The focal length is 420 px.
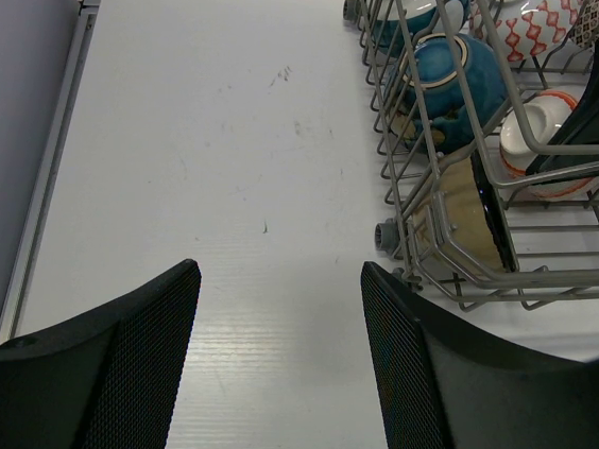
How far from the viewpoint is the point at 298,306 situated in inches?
15.67

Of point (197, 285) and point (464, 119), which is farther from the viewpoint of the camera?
point (464, 119)

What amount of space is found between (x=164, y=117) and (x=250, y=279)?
22.5 centimetres

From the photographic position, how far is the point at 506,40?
46.0 cm

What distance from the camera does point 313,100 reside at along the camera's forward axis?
509 mm

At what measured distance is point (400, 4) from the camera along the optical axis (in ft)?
1.158

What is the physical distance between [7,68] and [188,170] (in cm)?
21.7

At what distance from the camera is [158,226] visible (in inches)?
16.67

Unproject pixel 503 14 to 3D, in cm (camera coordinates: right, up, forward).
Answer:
(22.3, 23.0, 44.9)

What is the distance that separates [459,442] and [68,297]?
40.5cm

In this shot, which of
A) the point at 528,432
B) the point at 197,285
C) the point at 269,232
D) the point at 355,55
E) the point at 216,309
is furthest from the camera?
the point at 355,55

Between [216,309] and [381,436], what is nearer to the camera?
[381,436]

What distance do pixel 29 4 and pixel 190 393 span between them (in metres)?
0.474

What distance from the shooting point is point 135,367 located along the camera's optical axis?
92 mm

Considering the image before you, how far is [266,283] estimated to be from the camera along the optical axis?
1.330 ft

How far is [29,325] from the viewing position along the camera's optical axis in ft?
1.226

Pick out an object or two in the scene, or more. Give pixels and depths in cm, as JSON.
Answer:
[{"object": "red-patterned bowl", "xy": [535, 4], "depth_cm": 43.4}, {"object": "bare table", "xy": [221, 122], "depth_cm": 48.6}]

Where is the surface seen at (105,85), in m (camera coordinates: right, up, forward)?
(-0.236, 0.170, 0.499)
